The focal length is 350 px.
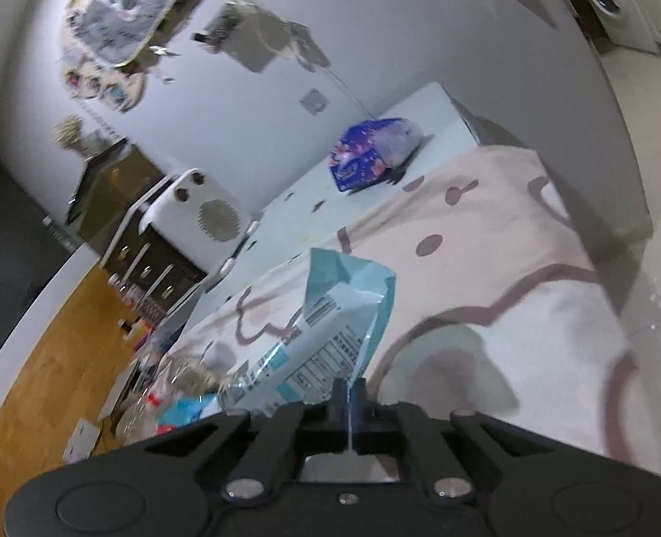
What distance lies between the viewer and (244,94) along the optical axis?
2.706 ft

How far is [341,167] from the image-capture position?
0.49 meters

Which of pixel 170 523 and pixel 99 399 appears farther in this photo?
pixel 99 399

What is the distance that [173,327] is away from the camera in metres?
0.97

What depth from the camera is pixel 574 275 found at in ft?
0.53

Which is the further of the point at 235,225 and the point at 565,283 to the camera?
the point at 235,225

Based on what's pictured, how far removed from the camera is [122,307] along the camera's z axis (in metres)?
1.22

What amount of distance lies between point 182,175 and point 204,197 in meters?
0.08

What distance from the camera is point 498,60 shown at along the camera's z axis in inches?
25.64

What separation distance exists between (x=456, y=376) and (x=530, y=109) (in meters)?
0.82

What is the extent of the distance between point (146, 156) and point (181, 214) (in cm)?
42.1

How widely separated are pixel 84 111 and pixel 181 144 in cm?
41.4

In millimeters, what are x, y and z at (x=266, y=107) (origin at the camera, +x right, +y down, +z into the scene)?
(-169, -417, 842)

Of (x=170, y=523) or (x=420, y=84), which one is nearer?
(x=170, y=523)

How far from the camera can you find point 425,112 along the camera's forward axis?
55.0cm

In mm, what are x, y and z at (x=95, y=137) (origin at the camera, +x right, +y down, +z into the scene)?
(-775, -445, 924)

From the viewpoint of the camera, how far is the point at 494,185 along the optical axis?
251mm
